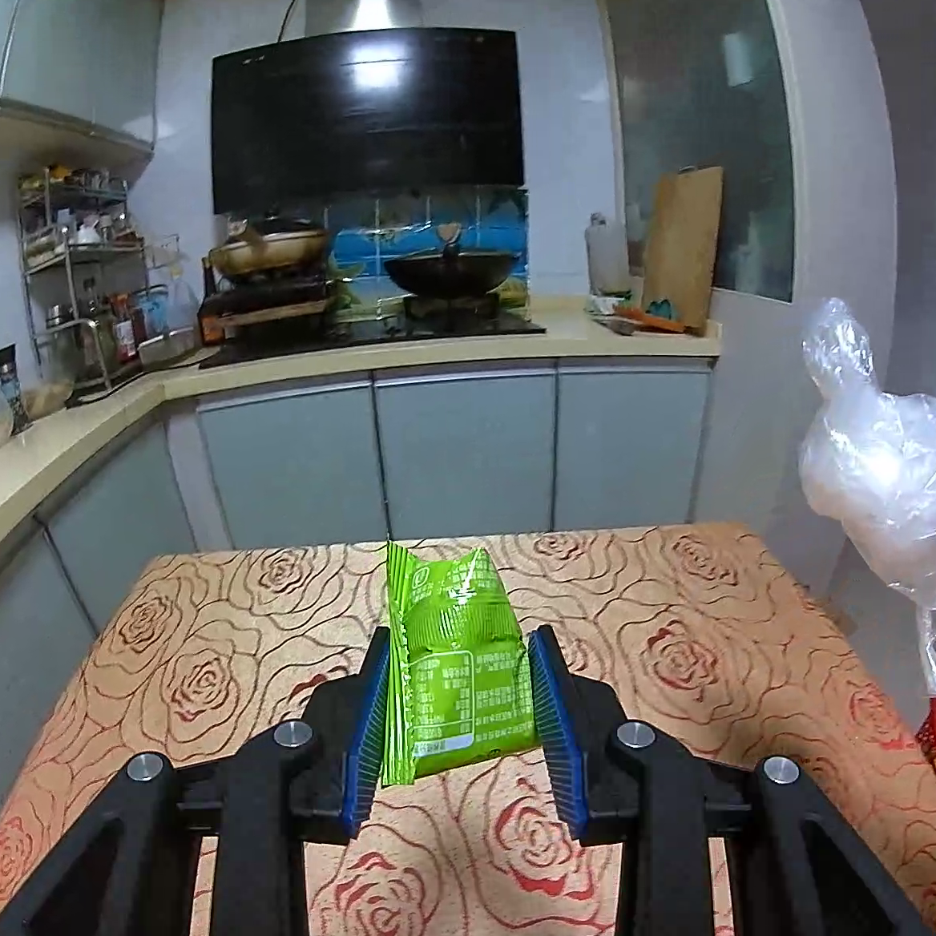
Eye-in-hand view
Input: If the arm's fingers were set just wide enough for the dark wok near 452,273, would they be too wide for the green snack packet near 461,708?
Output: Yes.
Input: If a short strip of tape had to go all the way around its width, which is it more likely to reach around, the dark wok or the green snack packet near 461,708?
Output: The green snack packet.
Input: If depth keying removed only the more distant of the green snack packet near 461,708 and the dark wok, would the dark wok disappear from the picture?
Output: Yes.
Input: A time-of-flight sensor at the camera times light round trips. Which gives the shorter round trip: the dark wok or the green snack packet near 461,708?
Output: The green snack packet.
